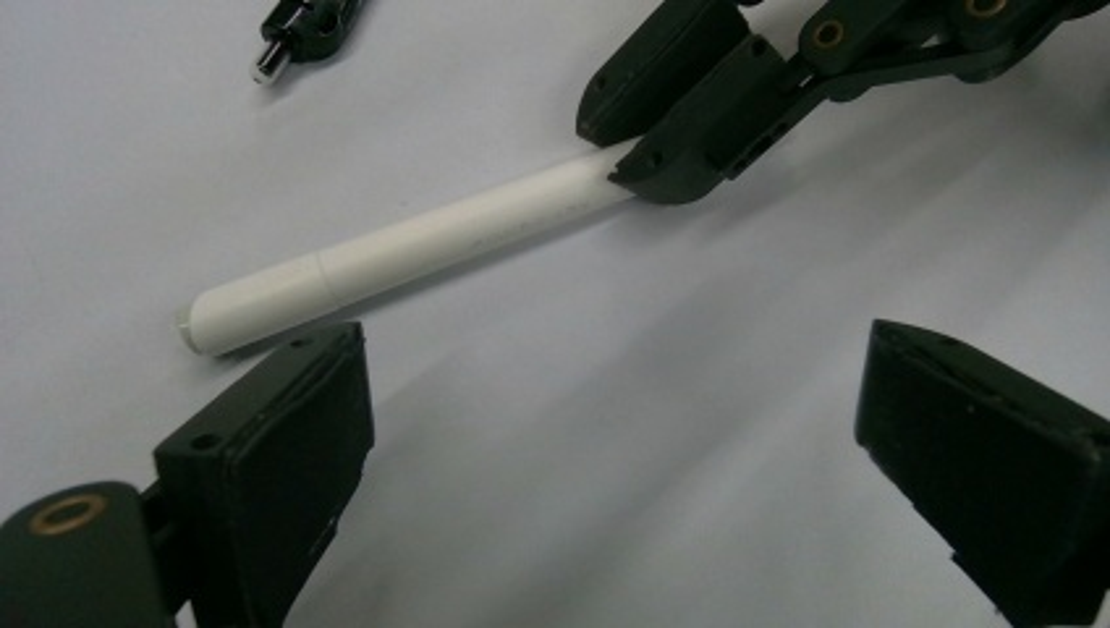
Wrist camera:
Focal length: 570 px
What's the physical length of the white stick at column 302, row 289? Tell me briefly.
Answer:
At its longest, the white stick at column 302, row 289 measures roughly 4in.
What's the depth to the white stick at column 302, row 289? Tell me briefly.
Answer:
The distance between the lens and the white stick at column 302, row 289 is 5in.
